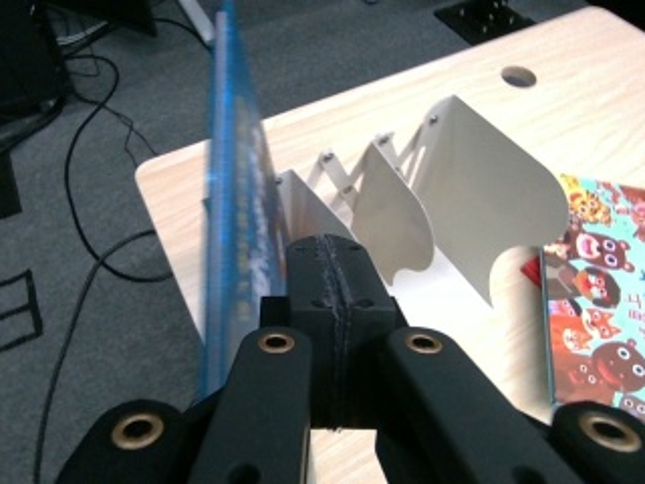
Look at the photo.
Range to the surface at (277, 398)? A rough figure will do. 2 inches
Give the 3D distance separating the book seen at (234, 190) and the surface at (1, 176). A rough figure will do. 58 inches
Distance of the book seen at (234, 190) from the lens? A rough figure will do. 6 inches
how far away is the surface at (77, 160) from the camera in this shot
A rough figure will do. 52 inches
